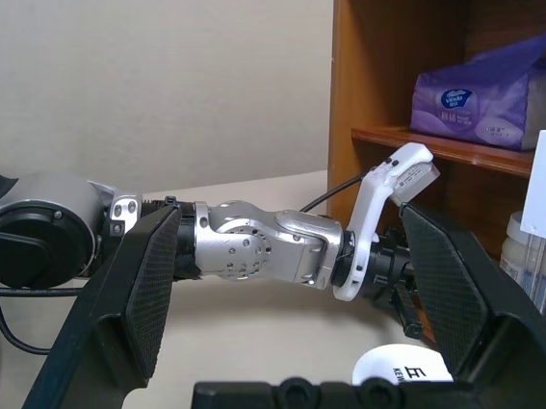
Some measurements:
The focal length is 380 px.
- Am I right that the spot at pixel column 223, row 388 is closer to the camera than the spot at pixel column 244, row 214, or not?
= Yes.
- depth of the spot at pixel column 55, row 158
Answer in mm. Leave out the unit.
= 728
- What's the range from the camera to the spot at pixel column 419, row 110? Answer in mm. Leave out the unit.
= 307
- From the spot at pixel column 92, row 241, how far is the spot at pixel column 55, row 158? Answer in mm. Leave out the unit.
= 592
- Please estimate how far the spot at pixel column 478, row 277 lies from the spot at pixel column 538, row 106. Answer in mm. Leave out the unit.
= 211
